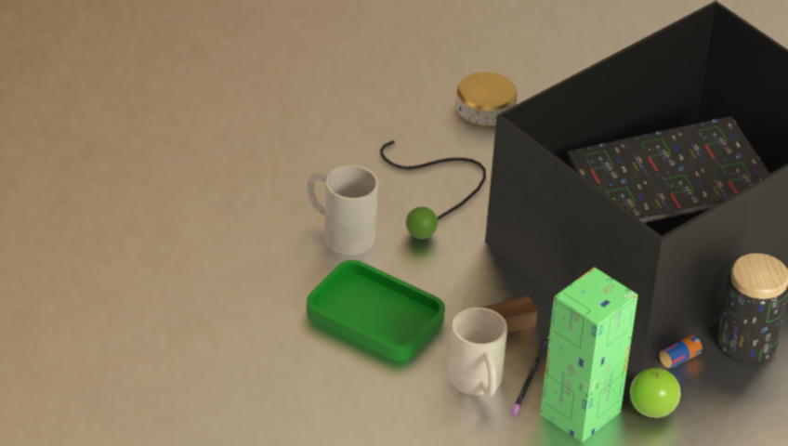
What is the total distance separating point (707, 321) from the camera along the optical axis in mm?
3586

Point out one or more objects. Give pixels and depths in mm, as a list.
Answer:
- tray (375, 309): 3588 mm
- ball (421, 222): 3669 mm

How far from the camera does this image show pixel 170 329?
3.547 metres

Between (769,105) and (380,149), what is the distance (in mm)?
533

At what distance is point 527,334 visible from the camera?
357.3 centimetres

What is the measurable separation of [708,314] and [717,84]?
395 mm

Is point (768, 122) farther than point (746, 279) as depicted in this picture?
Yes

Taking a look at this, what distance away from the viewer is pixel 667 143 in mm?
3672

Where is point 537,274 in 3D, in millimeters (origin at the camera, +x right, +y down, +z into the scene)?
(187, 67, 3633)

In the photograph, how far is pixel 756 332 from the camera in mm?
3512

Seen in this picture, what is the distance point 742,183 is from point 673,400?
334 mm

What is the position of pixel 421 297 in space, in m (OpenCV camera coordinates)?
(0.035, 0.097, 3.594)

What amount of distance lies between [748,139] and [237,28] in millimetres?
758

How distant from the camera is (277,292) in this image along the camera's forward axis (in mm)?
3608

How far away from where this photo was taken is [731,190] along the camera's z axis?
11.794ft

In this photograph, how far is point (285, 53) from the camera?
13.055ft
